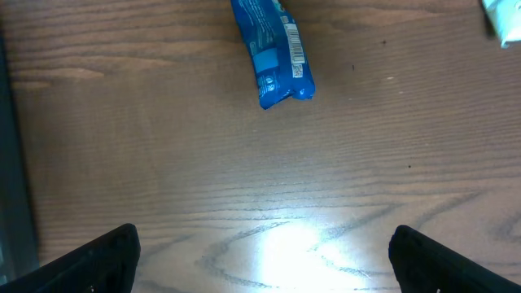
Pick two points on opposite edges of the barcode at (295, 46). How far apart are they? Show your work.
Real span ≈ 3.6 cm
Edge pixels: (291, 23), (298, 63)
Span in the image = sqrt((298 - 291)^2 + (63 - 23)^2) = 41 px
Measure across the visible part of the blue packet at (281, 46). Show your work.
Real span ≈ 4.6 cm
Edge pixels: (250, 55), (300, 41)
Span in the image = sqrt((300 - 250)^2 + (55 - 41)^2) = 52 px
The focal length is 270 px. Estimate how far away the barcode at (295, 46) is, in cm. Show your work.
Distance = focal length * real span / span in the image = 270 * 3.6 / 41 = 23.7 cm
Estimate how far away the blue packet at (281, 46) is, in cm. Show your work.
Distance = focal length * real span / span in the image = 270 * 4.6 / 52 = 23.9 cm
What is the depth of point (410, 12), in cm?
25.7
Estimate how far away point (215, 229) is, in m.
0.282
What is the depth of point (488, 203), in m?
0.265
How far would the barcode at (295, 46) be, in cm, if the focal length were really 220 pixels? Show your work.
Distance = focal length * real span / span in the image = 220 * 3.6 / 41 = 19.3 cm
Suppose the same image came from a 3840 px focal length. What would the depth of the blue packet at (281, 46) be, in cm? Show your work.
Distance = focal length * real span / span in the image = 3840 * 4.6 / 52 = 339.7 cm
